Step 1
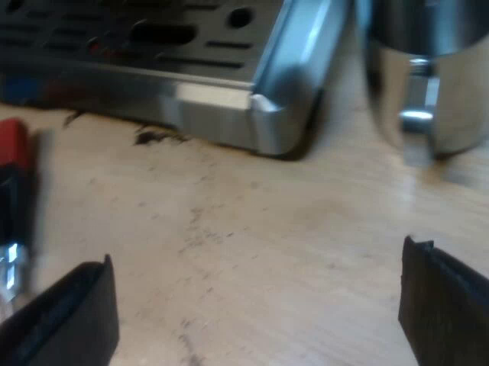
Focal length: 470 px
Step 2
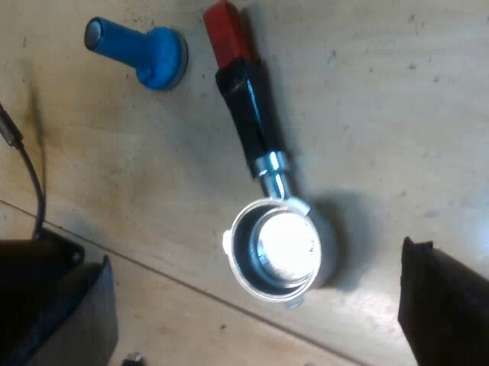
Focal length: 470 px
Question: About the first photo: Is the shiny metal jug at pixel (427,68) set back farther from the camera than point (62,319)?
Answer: yes

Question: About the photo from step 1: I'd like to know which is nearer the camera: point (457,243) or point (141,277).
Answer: point (457,243)

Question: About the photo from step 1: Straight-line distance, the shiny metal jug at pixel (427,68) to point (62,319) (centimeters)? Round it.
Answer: 20 cm

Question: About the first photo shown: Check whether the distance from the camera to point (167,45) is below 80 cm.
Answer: yes

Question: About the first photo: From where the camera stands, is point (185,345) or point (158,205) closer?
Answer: point (185,345)

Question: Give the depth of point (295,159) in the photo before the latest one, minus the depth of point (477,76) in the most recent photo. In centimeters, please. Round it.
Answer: 7 cm

